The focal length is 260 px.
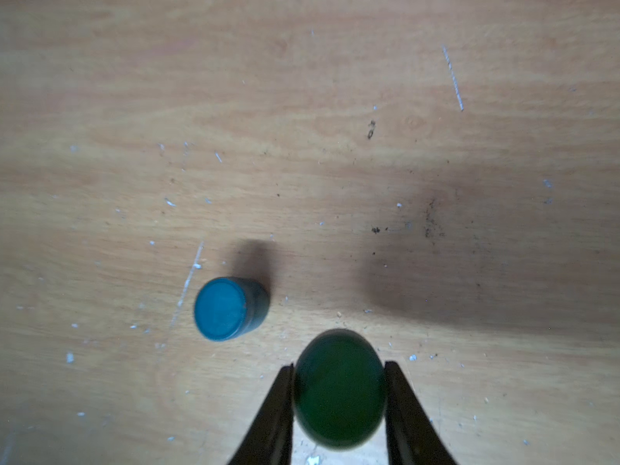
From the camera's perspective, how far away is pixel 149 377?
189 mm

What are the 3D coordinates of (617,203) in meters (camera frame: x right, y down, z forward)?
(0.185, -0.016, 0.142)

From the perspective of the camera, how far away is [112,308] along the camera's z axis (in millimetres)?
206

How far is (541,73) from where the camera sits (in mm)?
165

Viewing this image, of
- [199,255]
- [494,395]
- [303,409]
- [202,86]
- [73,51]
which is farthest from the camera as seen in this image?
[73,51]

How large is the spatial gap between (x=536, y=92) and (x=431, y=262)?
13.1 centimetres

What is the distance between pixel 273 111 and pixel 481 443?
242 mm

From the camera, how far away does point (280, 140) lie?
19.9cm

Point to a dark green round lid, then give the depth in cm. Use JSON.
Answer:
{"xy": [340, 396], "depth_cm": 8.4}

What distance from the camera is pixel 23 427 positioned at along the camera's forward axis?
205 mm

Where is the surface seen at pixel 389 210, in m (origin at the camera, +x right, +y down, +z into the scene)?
(0.054, -0.014, 0.171)

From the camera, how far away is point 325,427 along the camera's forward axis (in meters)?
0.083

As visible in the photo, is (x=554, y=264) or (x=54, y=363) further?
(x=54, y=363)

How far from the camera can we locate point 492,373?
142 millimetres

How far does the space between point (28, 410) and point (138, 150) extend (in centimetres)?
19.4

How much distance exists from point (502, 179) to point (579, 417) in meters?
0.130

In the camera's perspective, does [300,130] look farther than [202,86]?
No

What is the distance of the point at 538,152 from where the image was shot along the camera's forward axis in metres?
0.157

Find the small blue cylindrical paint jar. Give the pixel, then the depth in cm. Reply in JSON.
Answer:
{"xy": [227, 308], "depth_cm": 14.8}
